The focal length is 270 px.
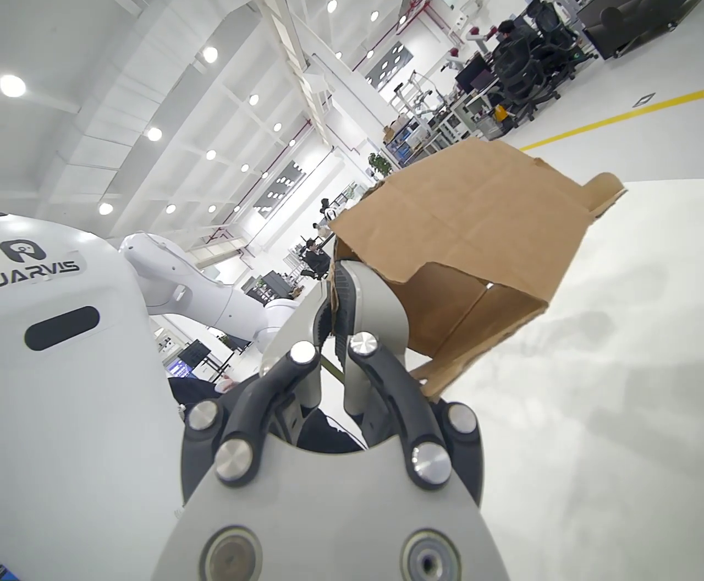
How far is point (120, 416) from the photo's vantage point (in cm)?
26.6

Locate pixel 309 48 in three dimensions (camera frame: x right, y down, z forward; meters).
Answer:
(-0.429, -4.216, 4.475)

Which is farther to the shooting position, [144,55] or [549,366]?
[144,55]

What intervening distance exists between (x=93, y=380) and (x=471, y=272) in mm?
342

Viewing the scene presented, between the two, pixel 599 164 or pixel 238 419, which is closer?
pixel 238 419

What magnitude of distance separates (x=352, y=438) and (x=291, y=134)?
294.53 inches

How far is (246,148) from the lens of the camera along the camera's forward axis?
6053 mm

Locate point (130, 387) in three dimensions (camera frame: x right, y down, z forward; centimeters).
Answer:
(-22.4, 11.3, 28.5)

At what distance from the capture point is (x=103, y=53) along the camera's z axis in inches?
103.62

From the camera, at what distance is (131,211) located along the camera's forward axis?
4.669 meters

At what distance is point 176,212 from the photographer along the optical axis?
568.3cm

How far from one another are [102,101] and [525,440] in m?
4.516

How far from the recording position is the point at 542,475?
241mm

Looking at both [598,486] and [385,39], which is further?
[385,39]

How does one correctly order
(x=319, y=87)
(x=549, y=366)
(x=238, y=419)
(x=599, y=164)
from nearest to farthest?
(x=238, y=419)
(x=549, y=366)
(x=599, y=164)
(x=319, y=87)

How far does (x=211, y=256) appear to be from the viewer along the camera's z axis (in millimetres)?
6393

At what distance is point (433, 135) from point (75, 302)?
6.603 m

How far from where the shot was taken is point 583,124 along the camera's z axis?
2082 mm

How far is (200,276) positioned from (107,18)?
3872 millimetres

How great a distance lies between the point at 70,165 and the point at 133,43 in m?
1.699

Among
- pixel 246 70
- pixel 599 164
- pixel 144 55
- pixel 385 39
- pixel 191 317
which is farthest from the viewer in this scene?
pixel 385 39

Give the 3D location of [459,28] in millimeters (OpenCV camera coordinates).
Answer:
(2674, -5421, 5059)

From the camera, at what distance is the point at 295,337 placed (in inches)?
3.77
